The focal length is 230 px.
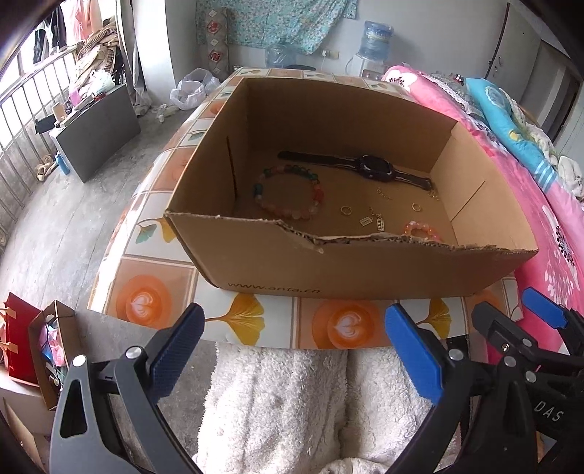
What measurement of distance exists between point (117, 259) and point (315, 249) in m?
0.230

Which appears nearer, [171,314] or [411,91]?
[171,314]

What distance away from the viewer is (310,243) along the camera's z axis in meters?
0.112

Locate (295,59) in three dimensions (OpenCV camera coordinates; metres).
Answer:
(0.028, -1.618, 1.461)

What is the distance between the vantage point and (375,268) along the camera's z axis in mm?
137

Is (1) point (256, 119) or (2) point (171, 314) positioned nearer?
(2) point (171, 314)

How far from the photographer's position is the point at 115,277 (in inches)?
7.49

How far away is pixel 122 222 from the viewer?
231mm

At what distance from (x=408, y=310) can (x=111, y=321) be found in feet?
2.904

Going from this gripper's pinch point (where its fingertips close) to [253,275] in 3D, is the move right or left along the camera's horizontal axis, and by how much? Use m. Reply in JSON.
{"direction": "left", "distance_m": 0.027}

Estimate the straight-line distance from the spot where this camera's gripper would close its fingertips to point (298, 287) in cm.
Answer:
4.6

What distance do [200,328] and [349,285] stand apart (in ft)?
0.369

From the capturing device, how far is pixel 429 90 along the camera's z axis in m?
0.515

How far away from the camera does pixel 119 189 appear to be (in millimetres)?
883

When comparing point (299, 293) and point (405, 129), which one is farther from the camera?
point (405, 129)

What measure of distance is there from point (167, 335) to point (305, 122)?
11.35 inches

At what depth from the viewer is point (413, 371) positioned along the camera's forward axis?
0.230 ft

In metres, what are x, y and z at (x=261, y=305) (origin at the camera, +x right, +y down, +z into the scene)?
(-0.028, 0.054, 0.194)

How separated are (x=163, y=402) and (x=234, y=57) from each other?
2377 mm

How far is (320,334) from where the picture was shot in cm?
18.5

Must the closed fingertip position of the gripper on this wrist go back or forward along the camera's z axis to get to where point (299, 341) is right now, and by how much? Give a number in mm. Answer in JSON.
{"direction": "forward", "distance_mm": 51}

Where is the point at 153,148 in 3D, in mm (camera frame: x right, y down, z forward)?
(-816, -573, 1049)

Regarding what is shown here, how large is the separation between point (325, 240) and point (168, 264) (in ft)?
0.566

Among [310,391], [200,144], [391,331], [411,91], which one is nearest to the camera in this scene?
[391,331]

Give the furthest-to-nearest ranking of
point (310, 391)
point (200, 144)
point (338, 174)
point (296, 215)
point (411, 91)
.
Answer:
point (411, 91), point (338, 174), point (296, 215), point (310, 391), point (200, 144)

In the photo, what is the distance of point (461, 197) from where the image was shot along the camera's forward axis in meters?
0.237

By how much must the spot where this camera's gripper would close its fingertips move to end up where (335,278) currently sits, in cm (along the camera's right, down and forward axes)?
(3.1, -1.1, 2.4)
